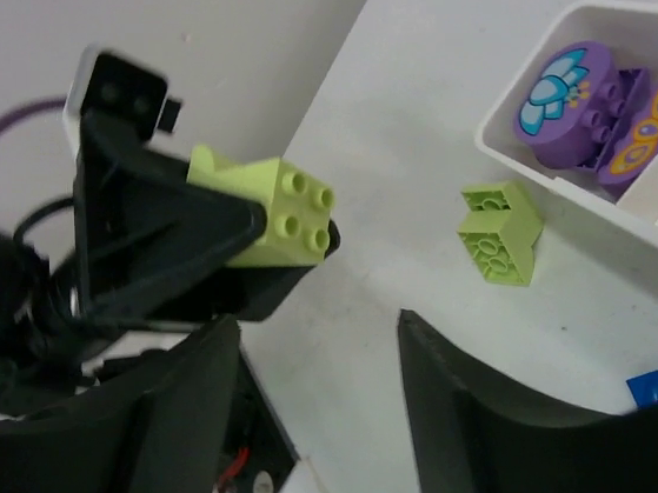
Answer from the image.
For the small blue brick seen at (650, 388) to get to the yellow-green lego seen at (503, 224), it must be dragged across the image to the left.
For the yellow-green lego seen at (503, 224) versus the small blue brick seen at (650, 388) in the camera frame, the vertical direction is up.
